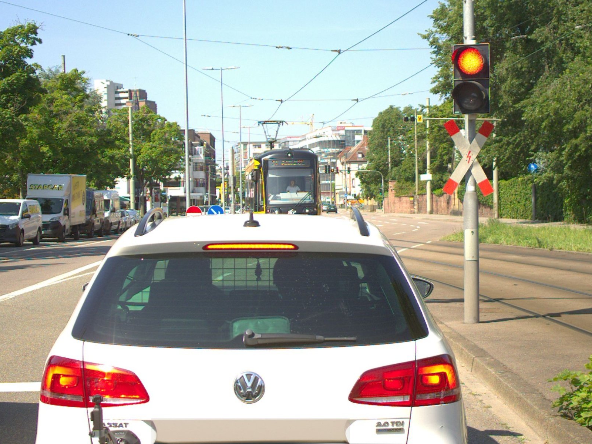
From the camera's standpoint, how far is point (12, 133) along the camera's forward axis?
53.8 meters

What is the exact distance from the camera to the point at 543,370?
10059 millimetres

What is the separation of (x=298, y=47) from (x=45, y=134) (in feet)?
109

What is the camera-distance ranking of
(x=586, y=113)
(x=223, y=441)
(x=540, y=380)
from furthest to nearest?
(x=586, y=113)
(x=540, y=380)
(x=223, y=441)

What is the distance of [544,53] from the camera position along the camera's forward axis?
58.0 m

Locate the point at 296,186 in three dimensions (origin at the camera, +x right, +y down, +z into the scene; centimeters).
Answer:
(0, -137, 4913)

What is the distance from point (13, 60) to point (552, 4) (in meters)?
23.8

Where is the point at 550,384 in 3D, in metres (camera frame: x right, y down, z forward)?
(1.87, 1.19, 9.34)

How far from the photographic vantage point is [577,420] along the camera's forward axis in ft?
26.5

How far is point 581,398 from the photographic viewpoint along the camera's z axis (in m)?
8.05

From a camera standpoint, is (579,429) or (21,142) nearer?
(579,429)

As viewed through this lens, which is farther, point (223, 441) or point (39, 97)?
point (39, 97)

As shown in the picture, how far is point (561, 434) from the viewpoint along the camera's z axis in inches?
305

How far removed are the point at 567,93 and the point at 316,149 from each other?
11.3 meters

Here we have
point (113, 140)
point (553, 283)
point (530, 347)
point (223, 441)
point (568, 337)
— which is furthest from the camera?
point (113, 140)

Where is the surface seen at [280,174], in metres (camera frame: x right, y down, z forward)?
(-0.61, -1.82, 48.61)

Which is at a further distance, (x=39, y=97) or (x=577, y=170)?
(x=39, y=97)

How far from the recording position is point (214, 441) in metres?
4.45

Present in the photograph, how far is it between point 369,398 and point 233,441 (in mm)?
501

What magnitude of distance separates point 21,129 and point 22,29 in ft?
15.5

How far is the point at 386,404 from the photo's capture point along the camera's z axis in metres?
4.49

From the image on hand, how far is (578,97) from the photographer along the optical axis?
5268 centimetres

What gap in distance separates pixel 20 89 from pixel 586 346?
153 ft
